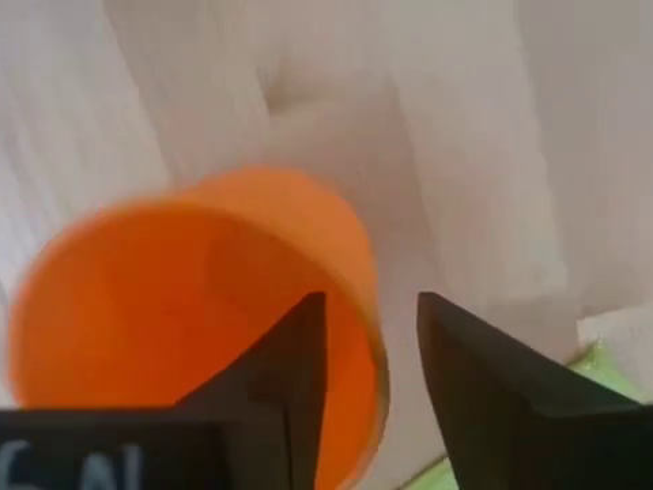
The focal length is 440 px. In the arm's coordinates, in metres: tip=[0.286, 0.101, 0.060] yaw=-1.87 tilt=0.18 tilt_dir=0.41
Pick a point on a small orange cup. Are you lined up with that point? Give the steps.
Small orange cup: at (166, 281)
Spot straight below the gripper: (380, 252)
Offset right in the picture ≈ -0.073 m
Offset up in the picture ≈ -0.005 m
Picture right, in the arm's axes = (cos(yaw), sin(yaw)) = (cos(-1.87), sin(-1.87)) = (-0.295, -0.956)
Picture up, in the arm's axes = (-sin(yaw), cos(yaw)) = (0.956, -0.295)
Move = offset right × picture right + offset up × picture up = -0.073 × (-0.295, -0.956) + (-0.005) × (0.956, -0.295) = (0.017, 0.071) m
Goal = tip + move = (0.286, 0.101) + (0.017, 0.071) = (0.303, 0.172) m
Length of the move = √(0.017² + 0.071²) = 0.073 m
Lined up (within 0.02 m)? 0.073 ≥ 0.02, so no
